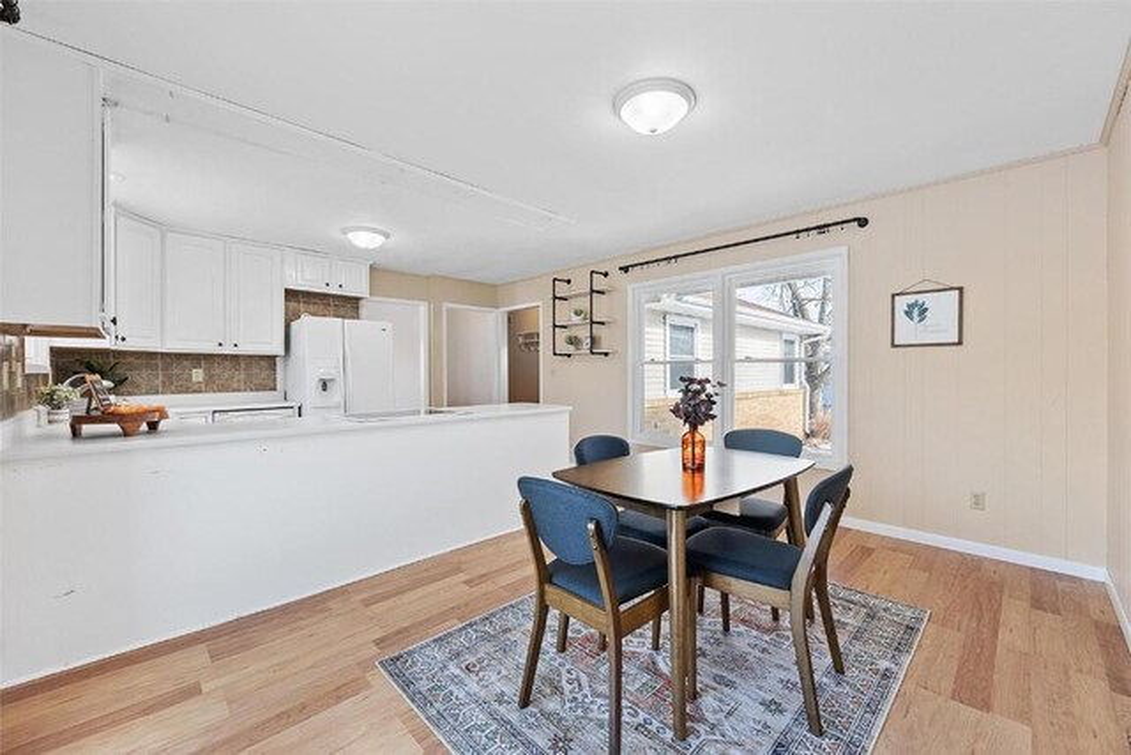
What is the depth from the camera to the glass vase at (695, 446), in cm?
218.4
